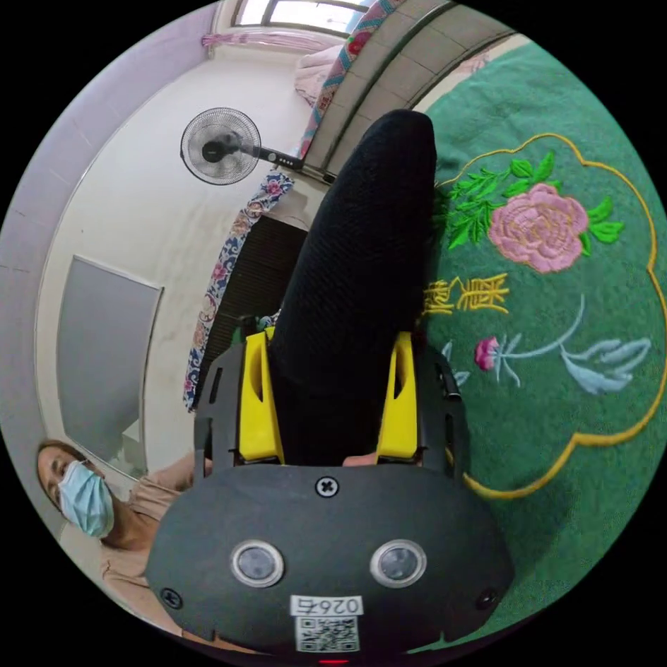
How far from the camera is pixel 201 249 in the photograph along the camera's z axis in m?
1.187

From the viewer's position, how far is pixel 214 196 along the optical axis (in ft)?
3.795

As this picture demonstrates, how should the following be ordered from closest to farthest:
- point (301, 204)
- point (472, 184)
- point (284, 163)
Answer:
point (472, 184) < point (284, 163) < point (301, 204)

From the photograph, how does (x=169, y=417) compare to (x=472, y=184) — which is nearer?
(x=472, y=184)

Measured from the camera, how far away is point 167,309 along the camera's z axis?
3.810 feet

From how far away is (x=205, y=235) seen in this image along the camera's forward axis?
1182mm

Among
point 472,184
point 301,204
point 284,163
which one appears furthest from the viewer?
point 301,204

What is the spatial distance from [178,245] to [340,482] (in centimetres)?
174.6

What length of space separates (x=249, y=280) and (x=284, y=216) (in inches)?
22.40

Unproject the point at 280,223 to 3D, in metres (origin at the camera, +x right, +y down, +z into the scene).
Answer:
(-0.366, -0.760, 1.229)

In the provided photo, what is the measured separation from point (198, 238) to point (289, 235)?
69.4cm

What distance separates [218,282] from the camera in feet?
3.774

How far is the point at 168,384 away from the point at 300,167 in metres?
1.786

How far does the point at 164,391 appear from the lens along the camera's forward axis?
1184 millimetres

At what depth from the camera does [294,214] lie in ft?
4.443

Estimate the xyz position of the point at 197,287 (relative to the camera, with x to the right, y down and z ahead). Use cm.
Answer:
(-97.4, -33.2, 120.7)

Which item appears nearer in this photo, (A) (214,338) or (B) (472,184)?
(B) (472,184)

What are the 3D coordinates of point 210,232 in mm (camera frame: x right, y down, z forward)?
(-902, -745, 1189)

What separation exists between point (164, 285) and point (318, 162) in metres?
1.466

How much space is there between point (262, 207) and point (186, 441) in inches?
76.09

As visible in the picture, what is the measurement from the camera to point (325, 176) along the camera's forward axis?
41.04 inches

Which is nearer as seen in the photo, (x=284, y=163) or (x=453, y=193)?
(x=453, y=193)

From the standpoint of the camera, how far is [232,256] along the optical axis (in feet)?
3.786
